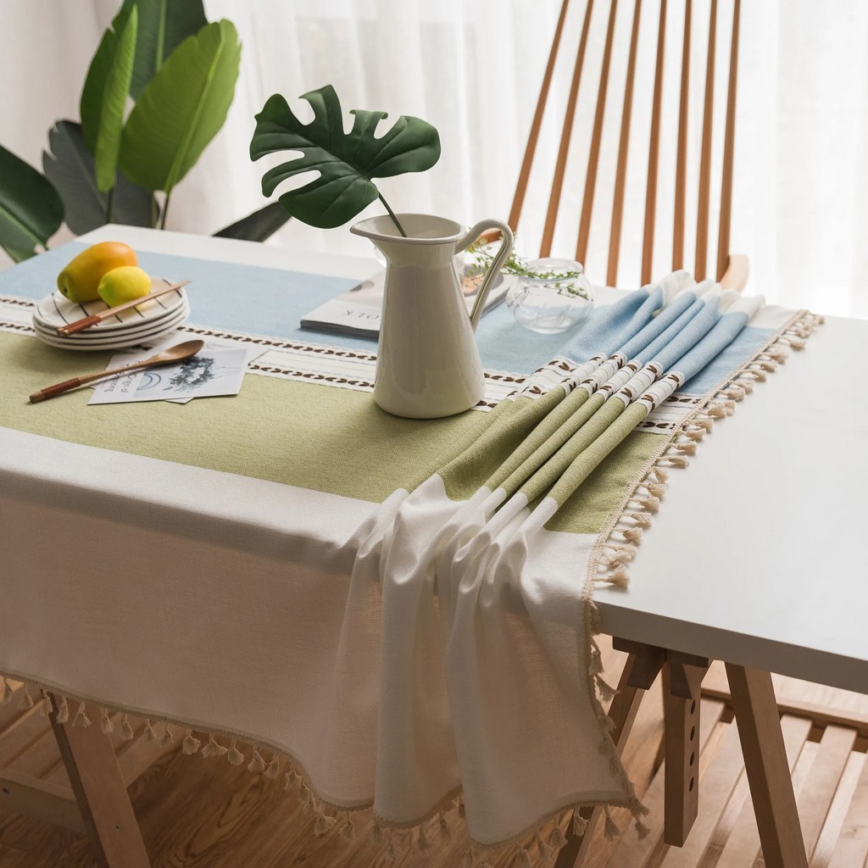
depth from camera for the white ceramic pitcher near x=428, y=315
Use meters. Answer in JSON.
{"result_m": 1.58}
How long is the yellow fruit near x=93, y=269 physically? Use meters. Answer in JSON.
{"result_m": 0.10}
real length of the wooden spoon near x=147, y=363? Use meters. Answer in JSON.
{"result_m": 0.22}
